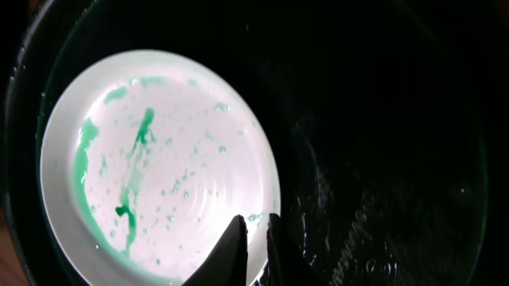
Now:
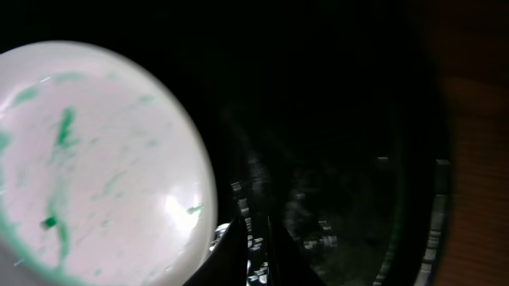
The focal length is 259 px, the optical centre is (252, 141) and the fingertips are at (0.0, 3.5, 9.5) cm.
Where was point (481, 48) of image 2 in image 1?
out of view
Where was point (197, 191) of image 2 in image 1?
[261, 200]
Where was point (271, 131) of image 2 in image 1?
[342, 149]
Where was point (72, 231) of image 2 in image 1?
[140, 220]
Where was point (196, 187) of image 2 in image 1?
[260, 195]
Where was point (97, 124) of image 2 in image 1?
[174, 125]
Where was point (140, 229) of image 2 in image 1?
[201, 227]
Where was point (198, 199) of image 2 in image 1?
[260, 208]
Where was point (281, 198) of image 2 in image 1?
[346, 217]
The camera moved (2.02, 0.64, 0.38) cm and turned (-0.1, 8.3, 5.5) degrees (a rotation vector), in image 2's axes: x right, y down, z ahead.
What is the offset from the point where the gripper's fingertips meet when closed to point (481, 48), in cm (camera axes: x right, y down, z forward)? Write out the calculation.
Same point in image 1: out of view, so can't triangulate
Depth by eye ≈ 14.1 cm
Right of the camera = (x − centre x) × depth / focal length = (481 − 252) × 14.1 / 259 = 12.5 cm
Down from the camera = (y − centre y) × depth / focal length = (48 − 141) × 14.1 / 259 = -5.1 cm
Offset = (right, down, depth) − fingertips = (12.5, -5.1, 14.1) − (0.0, 3.5, 9.5) = (12.5, -8.6, 4.6) cm
Between the fingers? no
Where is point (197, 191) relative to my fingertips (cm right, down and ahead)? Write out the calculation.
Same point in image 1: (261, 200)
Lens distortion: small
With the camera's turn undone = (261, 200) rotated by (0.1, -8.3, -5.5) degrees = (229, 200)
Shift in x = 229 − 197 = 32 px
Pixels from centre = 229 − 252 = -23 px
Depth = (focal length × move right − pixels from centre × move ahead) / shift = (259 × 2.02 − (-23) × 0.38) / 32 = (523.18 − (-8.74)) / 32 = 531.92 / 32 = 16.6 cm
Right of the camera = (x − centre x) × depth / focal length = (197 − 252) × 16.6 / 259 = -3.5 cm
Down from the camera = (y − centre y) × depth / focal length = (191 − 141) × 16.6 / 259 = 3.2 cm
Offset = (right, down, depth) − fingertips = (-3.5, 3.2, 16.6) − (0.0, 3.5, 9.5) = (-3.5, -0.3, 7.1) cm
Between the fingers? no
